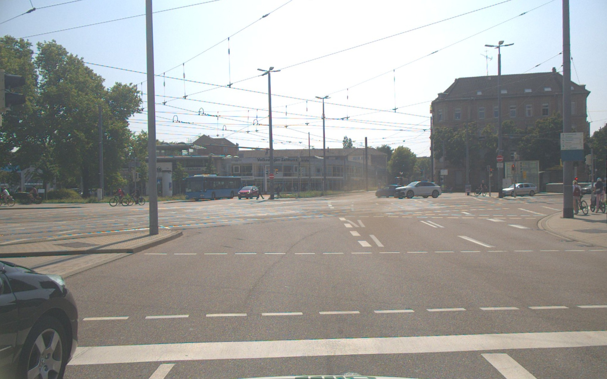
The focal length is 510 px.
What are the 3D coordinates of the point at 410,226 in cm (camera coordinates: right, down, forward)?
(391, 148, 1957)

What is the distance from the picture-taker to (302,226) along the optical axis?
19.4 metres

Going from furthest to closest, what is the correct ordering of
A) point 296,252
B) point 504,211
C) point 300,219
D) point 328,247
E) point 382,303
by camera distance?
point 504,211, point 300,219, point 328,247, point 296,252, point 382,303

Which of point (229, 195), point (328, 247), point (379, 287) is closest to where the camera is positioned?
point (379, 287)

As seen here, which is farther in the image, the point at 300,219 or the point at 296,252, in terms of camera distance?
the point at 300,219

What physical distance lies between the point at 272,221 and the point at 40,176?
42507mm

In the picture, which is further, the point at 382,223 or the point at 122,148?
the point at 122,148

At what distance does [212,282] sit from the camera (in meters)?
8.32

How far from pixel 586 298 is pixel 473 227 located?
12056mm

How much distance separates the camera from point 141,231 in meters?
17.6

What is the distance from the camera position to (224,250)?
489 inches

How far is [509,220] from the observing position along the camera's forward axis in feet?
73.3

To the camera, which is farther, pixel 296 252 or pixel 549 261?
pixel 296 252

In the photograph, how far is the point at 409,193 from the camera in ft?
169

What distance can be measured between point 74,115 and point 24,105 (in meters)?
62.1

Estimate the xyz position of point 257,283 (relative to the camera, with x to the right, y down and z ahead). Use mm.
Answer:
(-828, 1488, 8228)

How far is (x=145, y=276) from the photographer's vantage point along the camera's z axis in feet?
29.3

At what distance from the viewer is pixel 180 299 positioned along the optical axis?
7.04 metres

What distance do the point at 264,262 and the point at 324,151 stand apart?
68122 millimetres

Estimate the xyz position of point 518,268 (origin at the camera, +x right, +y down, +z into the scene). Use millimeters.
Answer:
(4065, 1519, 9859)

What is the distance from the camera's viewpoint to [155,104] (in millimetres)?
15202

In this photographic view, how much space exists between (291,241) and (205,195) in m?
48.7

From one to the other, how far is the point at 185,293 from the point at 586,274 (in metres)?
7.01
